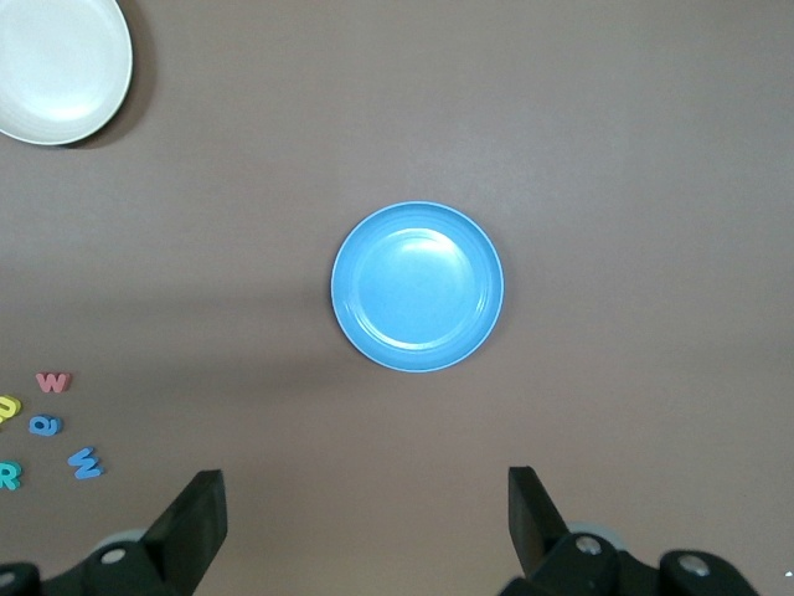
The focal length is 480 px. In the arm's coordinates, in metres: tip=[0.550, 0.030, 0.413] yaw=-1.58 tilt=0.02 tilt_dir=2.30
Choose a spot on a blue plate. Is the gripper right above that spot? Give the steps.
Blue plate: pixel (417, 279)
Spot straight below the gripper: (393, 304)
Error right in the image: about 0.028 m
Error up in the image: about 0.028 m
Image right, in the arm's axes = (cos(yaw), sin(yaw)) = (cos(-1.58), sin(-1.58)) = (-0.009, -1.000)
Image up, in the arm's axes = (-sin(yaw), cos(yaw)) = (1.000, -0.009)
Move = error right * image right + error up * image up = 0.028 * (-0.009, -1.000) + 0.028 * (1.000, -0.009) = (0.028, -0.028) m
New position = tip + move = (0.550, 0.030) + (0.028, -0.028) = (0.578, 0.002) m
Distance to move = sqrt(0.028^2 + (-0.028)^2) = 0.040 m
Lined up (within 0.02 m)? 0.040 >= 0.02, so no
